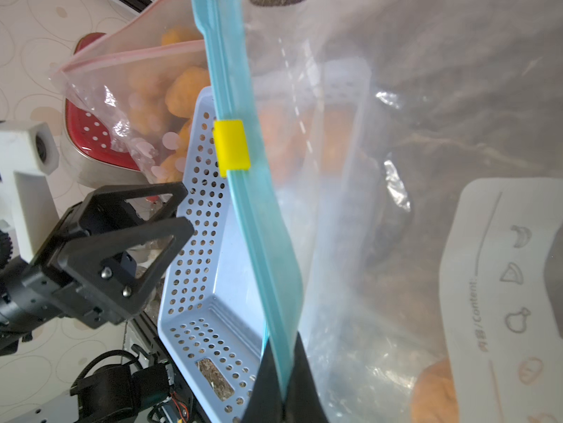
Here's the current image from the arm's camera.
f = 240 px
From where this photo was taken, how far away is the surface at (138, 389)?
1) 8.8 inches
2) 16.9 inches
2
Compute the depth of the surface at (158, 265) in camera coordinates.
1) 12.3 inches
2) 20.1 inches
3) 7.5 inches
3
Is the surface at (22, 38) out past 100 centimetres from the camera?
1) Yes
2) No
2
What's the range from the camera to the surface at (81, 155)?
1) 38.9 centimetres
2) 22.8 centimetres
1
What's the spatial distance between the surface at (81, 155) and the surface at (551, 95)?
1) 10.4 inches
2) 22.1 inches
2
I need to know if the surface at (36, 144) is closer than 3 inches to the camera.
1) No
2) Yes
1
